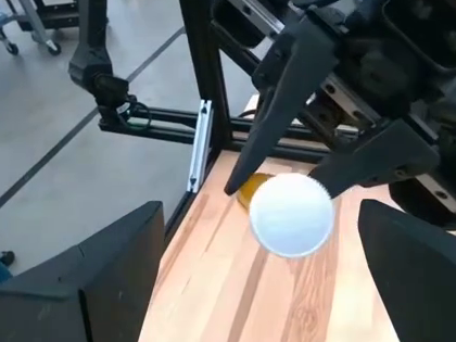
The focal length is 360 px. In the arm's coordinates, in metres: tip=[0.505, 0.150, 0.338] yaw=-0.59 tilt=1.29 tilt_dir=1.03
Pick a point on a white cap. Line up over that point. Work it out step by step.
White cap: at (290, 214)
Where the gripper would land: (255, 216)
Gap right in the image: about 0.011 m
Gap up in the image: about 0.001 m
Image right, in the arm's axes = (cos(yaw), sin(yaw)) = (cos(-0.59), sin(-0.59)) = (0.831, -0.556)
Image up, in the arm's axes = (-sin(yaw), cos(yaw)) = (0.556, 0.831)
Move = gap right * image right + gap up * image up = 0.011 * (0.831, -0.556) + 0.001 * (0.556, 0.831) = (0.010, -0.005) m
New position = tip + move = (0.505, 0.150) + (0.010, -0.005) = (0.515, 0.145) m
Distance to move = sqrt(0.010^2 + (-0.005)^2) = 0.011 m
Lined up before the move (within 0.02 m)? 0.011 < 0.02, so yes
